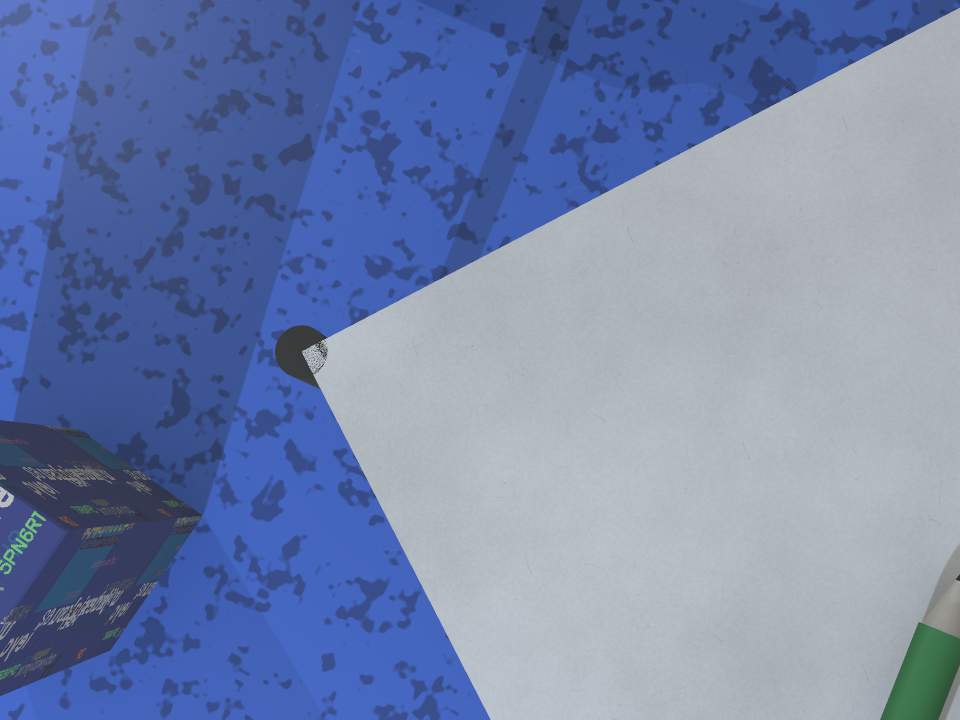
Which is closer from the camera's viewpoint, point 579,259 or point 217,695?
point 579,259

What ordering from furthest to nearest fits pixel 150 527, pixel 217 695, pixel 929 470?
pixel 217 695 → pixel 150 527 → pixel 929 470

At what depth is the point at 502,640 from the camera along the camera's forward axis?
0.357 metres

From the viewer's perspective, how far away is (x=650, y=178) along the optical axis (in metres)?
0.365

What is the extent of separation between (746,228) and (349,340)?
0.324ft

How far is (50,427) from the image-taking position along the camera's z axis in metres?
0.638

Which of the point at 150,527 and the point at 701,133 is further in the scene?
the point at 701,133

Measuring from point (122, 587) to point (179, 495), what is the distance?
0.076 meters

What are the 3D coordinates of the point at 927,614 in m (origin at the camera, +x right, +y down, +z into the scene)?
(0.105, 0.060, 0.355)

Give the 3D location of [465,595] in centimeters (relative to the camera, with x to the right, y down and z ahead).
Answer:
(-0.3, 5.6, 35.8)

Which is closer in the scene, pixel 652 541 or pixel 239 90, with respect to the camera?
pixel 652 541

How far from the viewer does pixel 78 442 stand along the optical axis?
0.648 m

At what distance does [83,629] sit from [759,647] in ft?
1.066

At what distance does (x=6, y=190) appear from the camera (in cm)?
69.2

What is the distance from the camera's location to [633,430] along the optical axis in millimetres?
360

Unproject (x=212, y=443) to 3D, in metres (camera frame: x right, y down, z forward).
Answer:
(-0.120, 0.037, 0.681)

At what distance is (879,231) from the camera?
36.2cm

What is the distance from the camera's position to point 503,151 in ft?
2.257

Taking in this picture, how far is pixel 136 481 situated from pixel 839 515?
373mm

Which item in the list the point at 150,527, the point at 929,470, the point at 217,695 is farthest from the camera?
the point at 217,695

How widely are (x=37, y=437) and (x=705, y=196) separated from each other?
332 mm

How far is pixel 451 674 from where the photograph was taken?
26.37 inches

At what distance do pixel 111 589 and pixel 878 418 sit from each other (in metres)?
0.343
